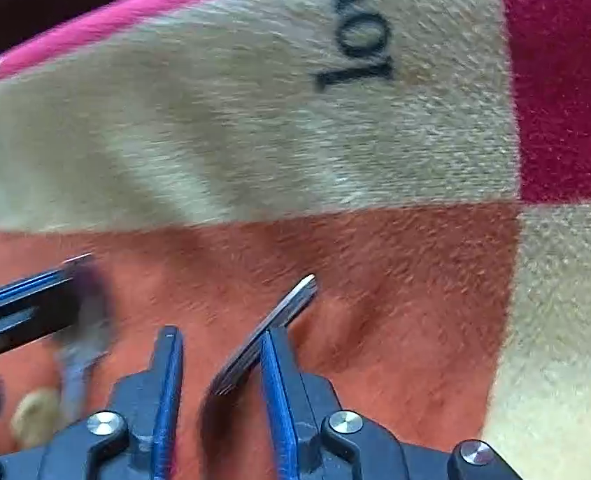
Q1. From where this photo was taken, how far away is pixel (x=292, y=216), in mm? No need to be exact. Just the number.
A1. 148

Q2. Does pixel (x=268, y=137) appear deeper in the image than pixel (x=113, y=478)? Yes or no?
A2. Yes.

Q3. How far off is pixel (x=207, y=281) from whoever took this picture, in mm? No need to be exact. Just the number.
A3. 156

